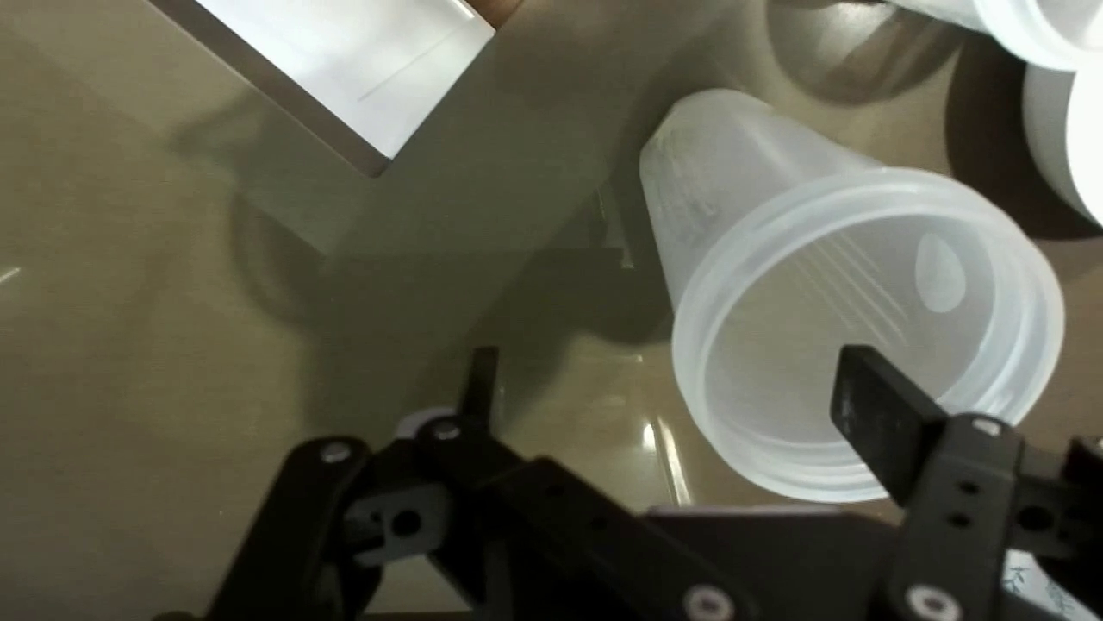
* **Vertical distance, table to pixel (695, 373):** 18.3 cm.
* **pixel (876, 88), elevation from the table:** 0.0 cm.
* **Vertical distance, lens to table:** 31.3 cm.
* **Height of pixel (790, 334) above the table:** 12.3 cm.
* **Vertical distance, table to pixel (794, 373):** 14.1 cm.
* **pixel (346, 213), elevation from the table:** 0.0 cm.
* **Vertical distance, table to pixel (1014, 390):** 18.1 cm.
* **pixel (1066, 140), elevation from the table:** 6.7 cm.
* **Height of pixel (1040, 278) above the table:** 18.3 cm.
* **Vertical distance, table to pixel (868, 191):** 17.8 cm.
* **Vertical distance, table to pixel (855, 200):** 18.0 cm.
